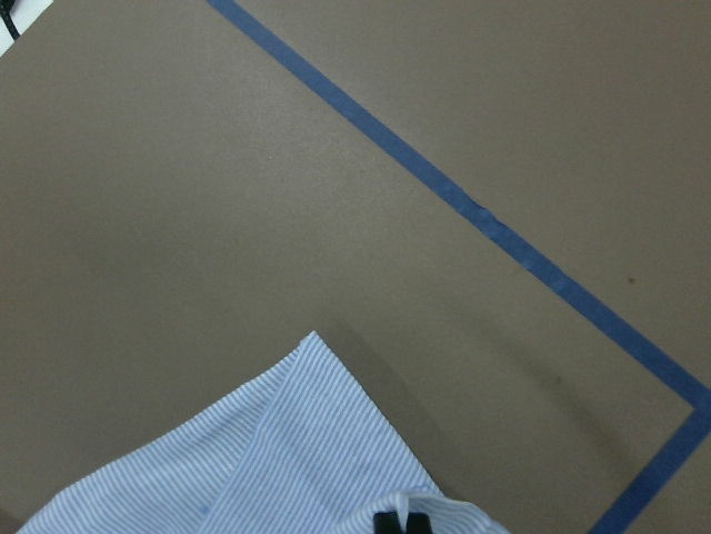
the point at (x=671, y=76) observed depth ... 9.5 in.
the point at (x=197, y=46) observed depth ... 11.3 in.
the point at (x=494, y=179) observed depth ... 9.7 in.
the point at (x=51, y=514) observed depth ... 9.6 in.
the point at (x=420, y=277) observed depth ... 9.6 in.
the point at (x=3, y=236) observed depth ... 11.2 in.
